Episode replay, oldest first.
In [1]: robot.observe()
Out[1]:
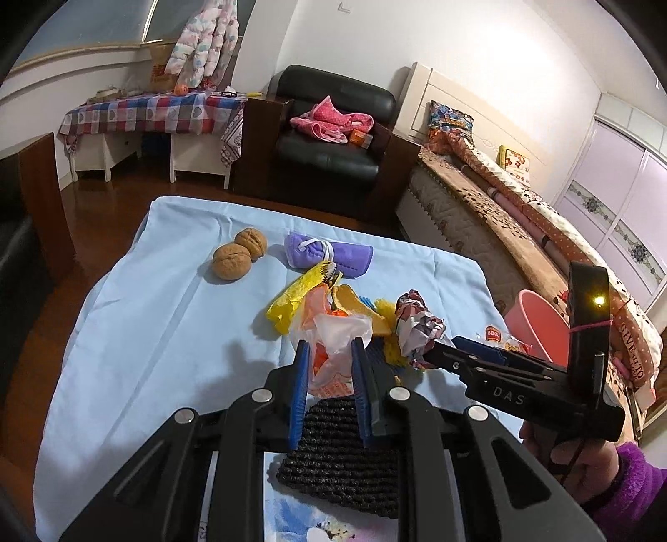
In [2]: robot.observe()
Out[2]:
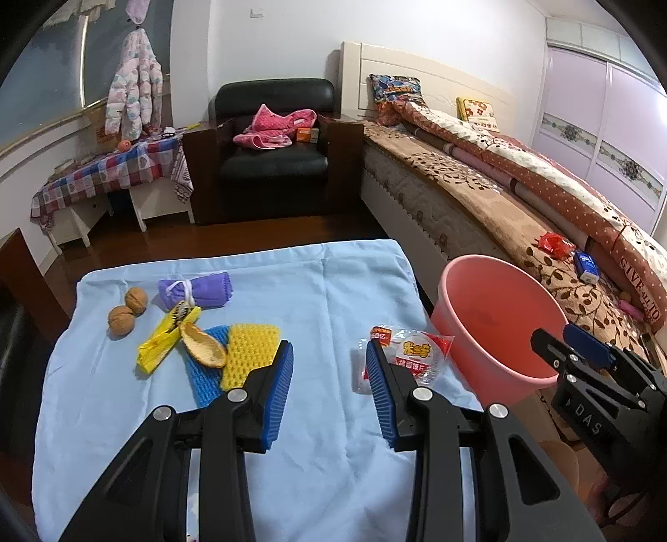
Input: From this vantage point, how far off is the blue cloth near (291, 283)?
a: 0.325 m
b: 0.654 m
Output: a
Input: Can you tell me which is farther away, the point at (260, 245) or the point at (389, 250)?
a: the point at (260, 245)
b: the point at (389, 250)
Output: a
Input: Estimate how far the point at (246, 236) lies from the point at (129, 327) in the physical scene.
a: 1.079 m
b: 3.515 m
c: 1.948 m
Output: a
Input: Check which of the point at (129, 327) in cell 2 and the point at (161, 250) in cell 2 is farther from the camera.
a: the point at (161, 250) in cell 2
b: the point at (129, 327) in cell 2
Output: a
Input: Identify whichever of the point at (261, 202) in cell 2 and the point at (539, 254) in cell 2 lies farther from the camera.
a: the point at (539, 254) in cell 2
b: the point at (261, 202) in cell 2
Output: b
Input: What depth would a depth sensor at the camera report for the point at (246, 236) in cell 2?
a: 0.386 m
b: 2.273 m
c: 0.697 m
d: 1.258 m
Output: d
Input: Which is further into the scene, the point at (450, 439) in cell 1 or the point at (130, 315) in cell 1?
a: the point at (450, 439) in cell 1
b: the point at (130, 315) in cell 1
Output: b
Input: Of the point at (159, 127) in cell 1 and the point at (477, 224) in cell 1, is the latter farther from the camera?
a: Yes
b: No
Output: b
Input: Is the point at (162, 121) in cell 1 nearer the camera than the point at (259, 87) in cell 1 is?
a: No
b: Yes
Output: b
